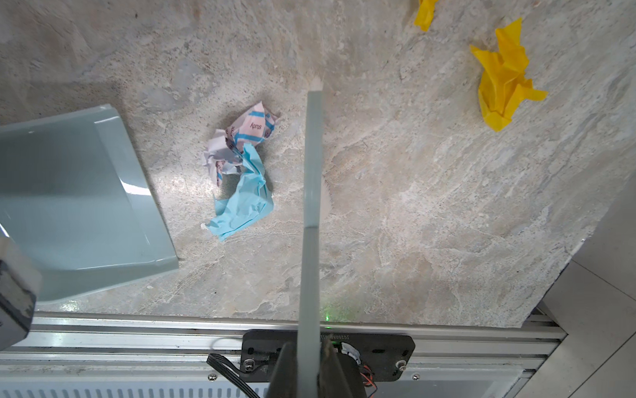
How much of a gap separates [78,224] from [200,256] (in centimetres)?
9.5

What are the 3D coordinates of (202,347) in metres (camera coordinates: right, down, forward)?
(-0.124, 0.149, 0.262)

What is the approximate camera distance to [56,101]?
159 millimetres

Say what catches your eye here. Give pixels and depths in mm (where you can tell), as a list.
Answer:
- dustpan [65,185]: 179 mm
- brush [313,153]
- paper scraps [245,179]: 193 mm
- table [443,208]: 244 mm

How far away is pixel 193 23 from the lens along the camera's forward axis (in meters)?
0.157

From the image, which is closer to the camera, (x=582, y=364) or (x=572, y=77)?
(x=572, y=77)

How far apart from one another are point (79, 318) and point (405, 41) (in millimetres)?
352

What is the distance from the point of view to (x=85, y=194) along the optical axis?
7.24 inches

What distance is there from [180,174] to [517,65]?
0.241 meters

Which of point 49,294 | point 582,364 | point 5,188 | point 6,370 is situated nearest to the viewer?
point 5,188

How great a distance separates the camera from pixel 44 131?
0.537 feet

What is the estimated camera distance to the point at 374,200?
0.748 ft

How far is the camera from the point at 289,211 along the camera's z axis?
0.717 ft

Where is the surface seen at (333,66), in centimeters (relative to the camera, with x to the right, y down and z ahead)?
(0.9, -8.3, 18.0)

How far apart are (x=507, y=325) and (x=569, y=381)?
0.360 feet

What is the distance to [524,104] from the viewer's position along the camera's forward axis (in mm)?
216

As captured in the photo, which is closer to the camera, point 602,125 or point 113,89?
point 113,89

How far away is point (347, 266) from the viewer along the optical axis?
9.97 inches
